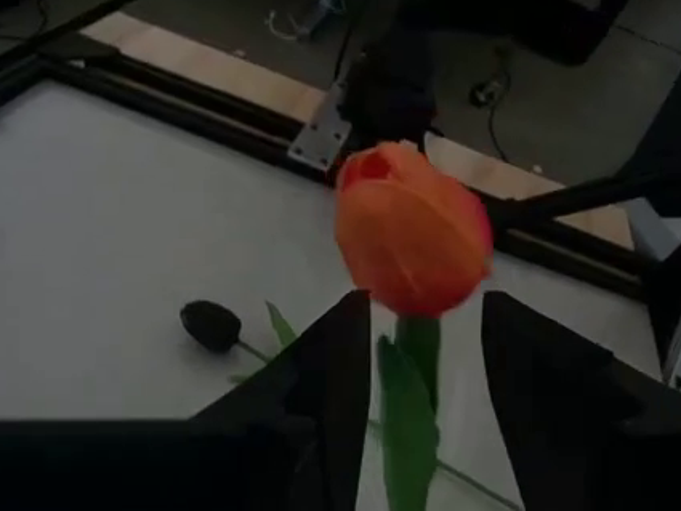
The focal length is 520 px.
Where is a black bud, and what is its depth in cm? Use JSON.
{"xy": [212, 324], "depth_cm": 38.3}
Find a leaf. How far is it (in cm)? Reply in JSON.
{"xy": [415, 425], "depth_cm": 12.3}
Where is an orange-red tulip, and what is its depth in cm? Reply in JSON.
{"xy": [412, 220], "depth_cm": 10.2}
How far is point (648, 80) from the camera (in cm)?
340.3
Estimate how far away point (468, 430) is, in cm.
41.6
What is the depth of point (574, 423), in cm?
6.6
